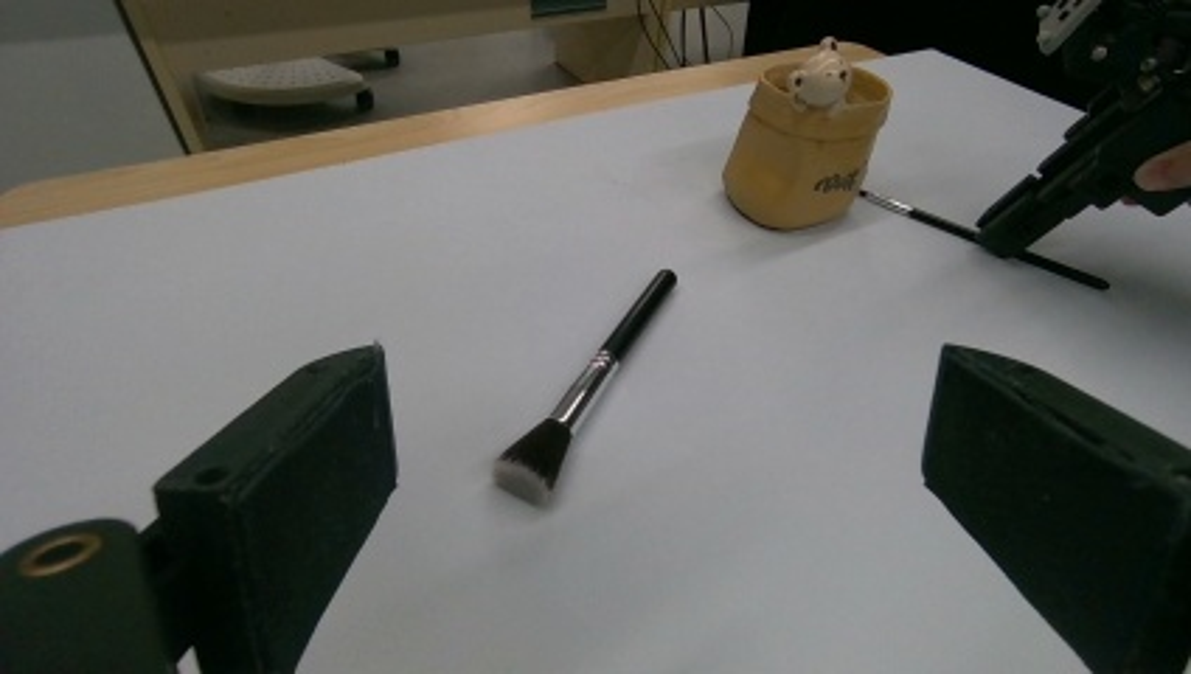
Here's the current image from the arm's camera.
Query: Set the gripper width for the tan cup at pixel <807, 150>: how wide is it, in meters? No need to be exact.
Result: 0.08
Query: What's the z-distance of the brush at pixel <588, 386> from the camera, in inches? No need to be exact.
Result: 10
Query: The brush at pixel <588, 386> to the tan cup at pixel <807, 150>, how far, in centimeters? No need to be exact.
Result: 19
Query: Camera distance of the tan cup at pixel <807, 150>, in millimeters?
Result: 334
